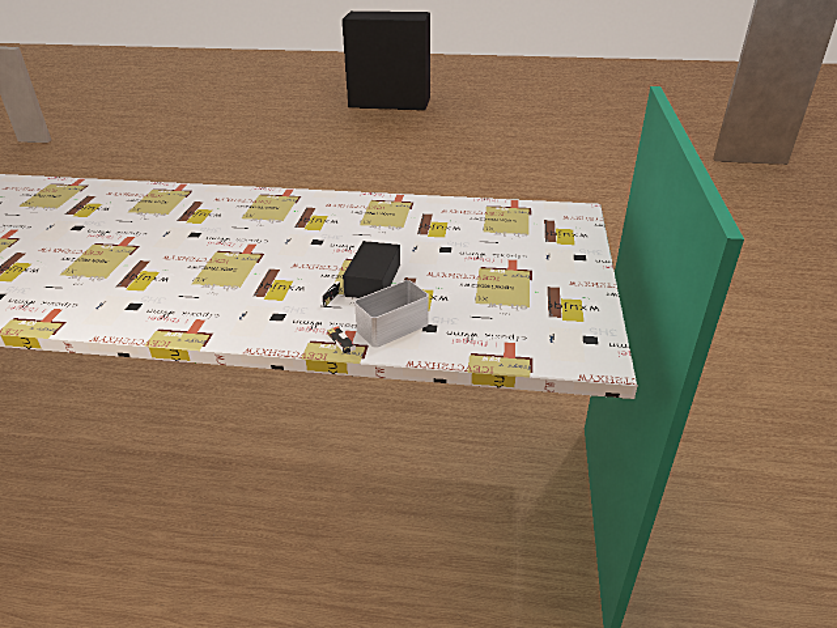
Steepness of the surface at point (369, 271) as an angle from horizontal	1°
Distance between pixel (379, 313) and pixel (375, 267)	103 millimeters
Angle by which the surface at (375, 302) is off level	90°
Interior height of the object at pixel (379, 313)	57 millimeters
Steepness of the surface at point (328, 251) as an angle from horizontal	0°
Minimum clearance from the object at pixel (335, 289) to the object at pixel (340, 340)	76 millimeters
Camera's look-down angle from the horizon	36°
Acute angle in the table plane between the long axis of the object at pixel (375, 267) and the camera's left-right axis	78°
